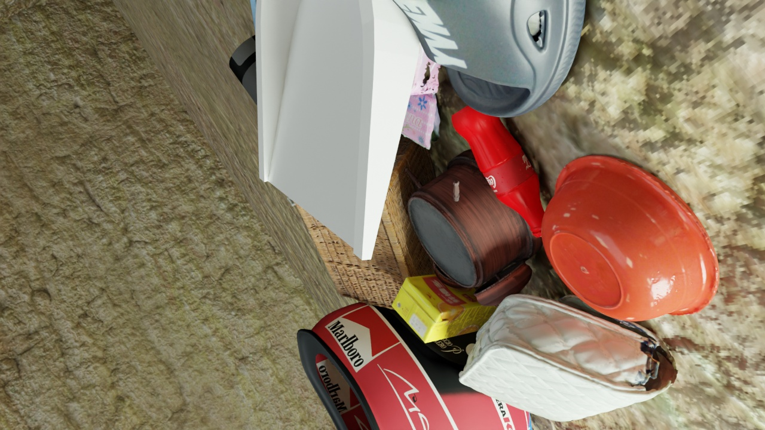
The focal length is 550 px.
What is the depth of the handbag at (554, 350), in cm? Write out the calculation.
Edge pixels: (477, 332), (670, 386)
True span ≈ 18.2 cm
Apparent span = √((670 - 477)² + (386 - 332)²) = 200 px
Distance = focal length × true span / apparent span = 550 × 18.2 / 200 = 50.0 cm
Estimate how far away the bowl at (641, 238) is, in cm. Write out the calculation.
Edge pixels: (542, 242), (712, 242)
True span ≈ 11.6 cm
Apparent span = 712 - 542 = 170 px
Distance = focal length × true span / apparent span = 550 × 11.6 / 170 = 37.5 cm
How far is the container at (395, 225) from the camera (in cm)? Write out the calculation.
Edge pixels: (315, 246), (435, 172)
True span ≈ 15.6 cm
Apparent span = √((435 - 315)² + (246 - 172)²) = 141 px
Distance = focal length × true span / apparent span = 550 × 15.6 / 141 = 60.9 cm
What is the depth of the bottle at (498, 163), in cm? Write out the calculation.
Edge pixels: (462, 109), (541, 236)
True span ≈ 11.8 cm
Apparent span = √((541 - 462)² + (236 - 109)²) = 150 px
Distance = focal length × true span / apparent span = 550 × 11.8 / 150 = 43.3 cm
